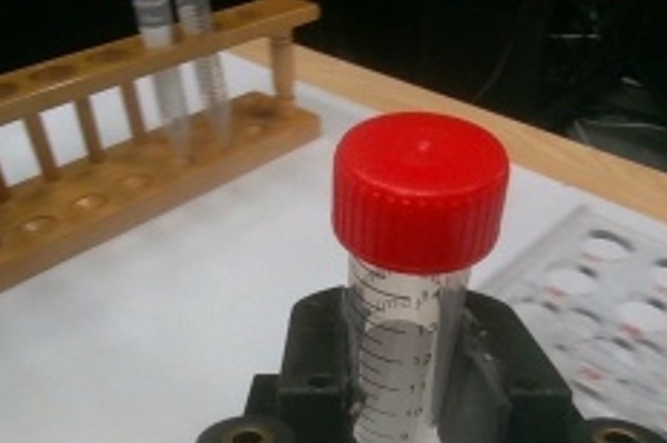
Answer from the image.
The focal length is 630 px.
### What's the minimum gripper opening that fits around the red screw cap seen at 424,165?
approx. 0.016 m

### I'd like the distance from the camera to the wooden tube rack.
approx. 0.321 m

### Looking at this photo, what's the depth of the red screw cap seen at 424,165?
approx. 0.058 m

